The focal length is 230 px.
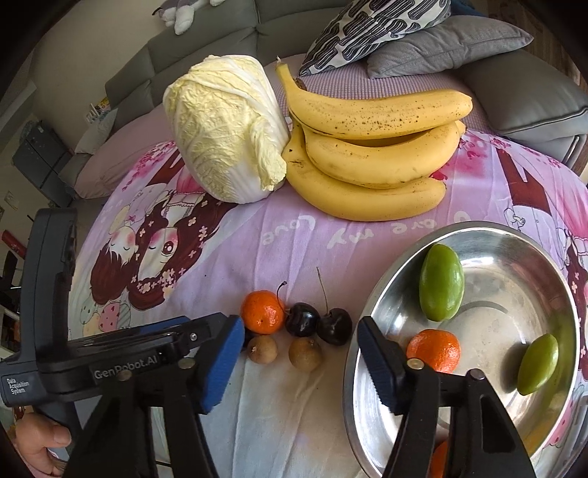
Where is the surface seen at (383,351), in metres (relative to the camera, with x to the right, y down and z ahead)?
(0.035, 0.038, 0.082)

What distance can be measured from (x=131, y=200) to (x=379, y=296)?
1.526 ft

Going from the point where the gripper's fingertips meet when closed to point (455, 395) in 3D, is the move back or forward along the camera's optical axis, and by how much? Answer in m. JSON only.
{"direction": "back", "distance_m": 0.072}

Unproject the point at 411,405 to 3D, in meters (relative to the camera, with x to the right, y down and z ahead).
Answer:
(0.034, 0.045, 0.052)

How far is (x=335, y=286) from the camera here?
0.626 feet

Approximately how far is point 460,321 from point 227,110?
0.812 ft

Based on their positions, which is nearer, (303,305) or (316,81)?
(303,305)

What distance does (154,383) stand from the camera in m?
0.062

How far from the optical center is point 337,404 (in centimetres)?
14.6

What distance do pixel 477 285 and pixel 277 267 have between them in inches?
7.43

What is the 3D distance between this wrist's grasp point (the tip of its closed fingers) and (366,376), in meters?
0.066

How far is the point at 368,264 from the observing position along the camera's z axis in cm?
19.2

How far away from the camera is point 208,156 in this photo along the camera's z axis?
6.53 inches

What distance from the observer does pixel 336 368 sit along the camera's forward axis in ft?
0.526

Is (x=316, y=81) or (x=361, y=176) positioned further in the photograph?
(x=316, y=81)

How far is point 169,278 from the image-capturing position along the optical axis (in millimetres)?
246

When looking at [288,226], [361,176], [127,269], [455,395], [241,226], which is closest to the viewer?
[455,395]

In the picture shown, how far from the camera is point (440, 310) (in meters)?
0.136

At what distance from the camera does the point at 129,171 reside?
434 millimetres

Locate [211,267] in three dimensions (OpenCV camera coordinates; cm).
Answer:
(-9.5, 0.9, 23.4)

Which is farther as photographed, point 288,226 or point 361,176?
point 288,226

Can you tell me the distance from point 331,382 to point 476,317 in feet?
0.440

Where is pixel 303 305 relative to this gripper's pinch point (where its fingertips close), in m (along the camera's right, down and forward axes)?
(0.003, 0.001, 0.049)

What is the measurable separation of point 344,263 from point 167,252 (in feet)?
0.744

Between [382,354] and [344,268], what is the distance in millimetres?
119

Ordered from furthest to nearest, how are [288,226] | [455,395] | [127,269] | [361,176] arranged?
[127,269]
[288,226]
[361,176]
[455,395]

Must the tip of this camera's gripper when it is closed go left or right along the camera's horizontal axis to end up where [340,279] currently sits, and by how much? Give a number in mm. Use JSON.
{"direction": "right", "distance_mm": 35}
